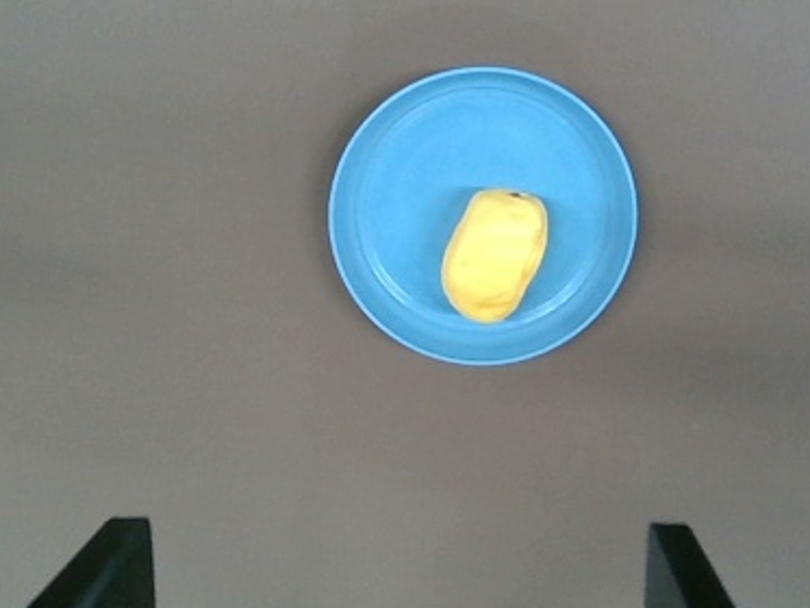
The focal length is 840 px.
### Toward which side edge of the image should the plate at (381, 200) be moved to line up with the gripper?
Right

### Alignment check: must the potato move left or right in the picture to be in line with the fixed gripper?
Left

